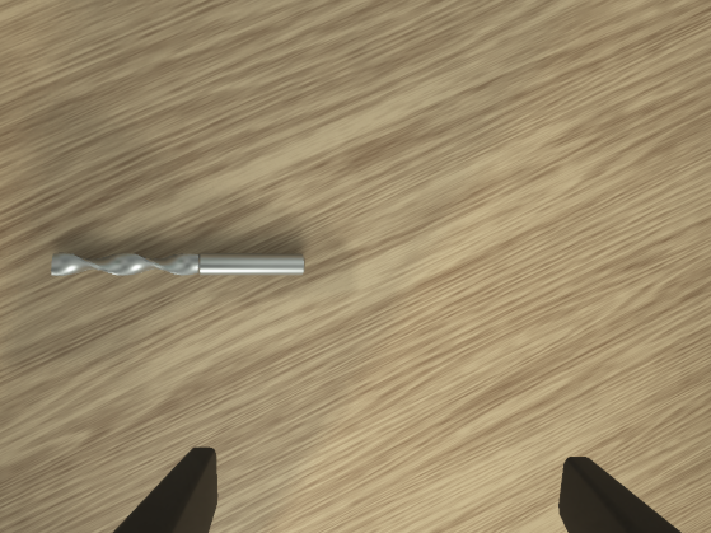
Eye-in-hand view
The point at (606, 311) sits 0.263 meters from the camera.
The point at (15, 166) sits 0.173 meters from the camera.
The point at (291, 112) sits 0.190 meters from the camera.
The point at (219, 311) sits 0.210 meters from the camera.
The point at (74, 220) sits 0.184 meters from the camera.
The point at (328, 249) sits 0.213 meters from the camera.
